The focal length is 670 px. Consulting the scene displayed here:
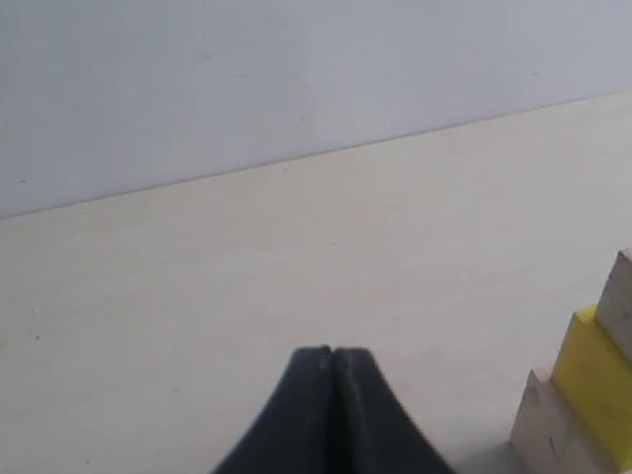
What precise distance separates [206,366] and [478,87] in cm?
38.5

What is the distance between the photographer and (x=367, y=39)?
1.954ft

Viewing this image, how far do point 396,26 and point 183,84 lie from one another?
0.193 m

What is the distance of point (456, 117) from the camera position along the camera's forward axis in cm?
68.8

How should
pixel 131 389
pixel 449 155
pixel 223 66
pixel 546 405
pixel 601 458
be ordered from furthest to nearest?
pixel 449 155, pixel 223 66, pixel 131 389, pixel 546 405, pixel 601 458

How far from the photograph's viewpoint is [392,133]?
2.219 ft

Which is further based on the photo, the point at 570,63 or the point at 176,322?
the point at 570,63

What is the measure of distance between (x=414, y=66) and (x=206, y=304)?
0.292 m

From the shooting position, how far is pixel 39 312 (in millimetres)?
536

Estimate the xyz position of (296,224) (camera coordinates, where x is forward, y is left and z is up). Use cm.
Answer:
(59.7, 1.8, 1.1)

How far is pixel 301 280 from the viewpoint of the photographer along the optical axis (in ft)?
1.800

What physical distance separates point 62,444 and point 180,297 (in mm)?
137

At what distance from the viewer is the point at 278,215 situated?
608mm

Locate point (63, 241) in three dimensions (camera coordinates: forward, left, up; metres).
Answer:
(0.594, 0.218, -0.003)

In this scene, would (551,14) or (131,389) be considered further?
(551,14)

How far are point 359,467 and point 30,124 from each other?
1.807 feet

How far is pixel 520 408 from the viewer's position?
0.416 metres

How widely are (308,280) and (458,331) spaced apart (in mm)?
125

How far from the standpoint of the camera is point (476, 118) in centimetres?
69.8

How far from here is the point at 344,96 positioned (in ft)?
2.068

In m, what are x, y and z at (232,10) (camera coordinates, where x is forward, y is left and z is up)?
(0.543, 0.067, 0.183)

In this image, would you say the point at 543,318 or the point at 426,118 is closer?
the point at 543,318

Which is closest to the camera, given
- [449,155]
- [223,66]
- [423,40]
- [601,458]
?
[601,458]
